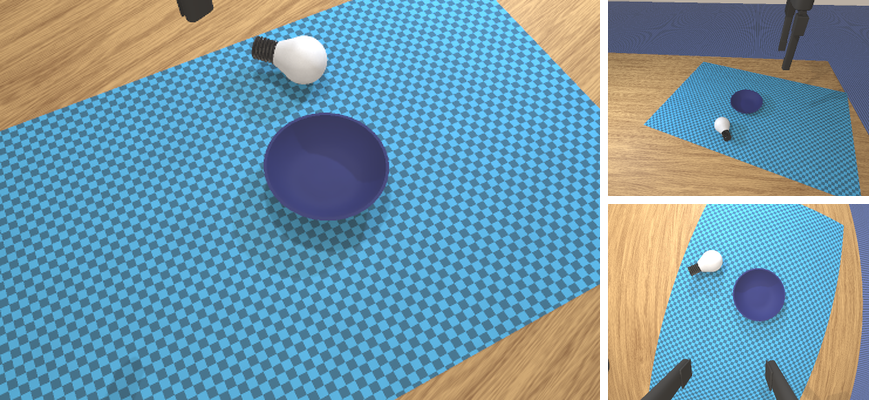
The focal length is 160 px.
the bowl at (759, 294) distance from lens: 392 millimetres.
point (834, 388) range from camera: 397 millimetres.
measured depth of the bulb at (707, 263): 346 millimetres.
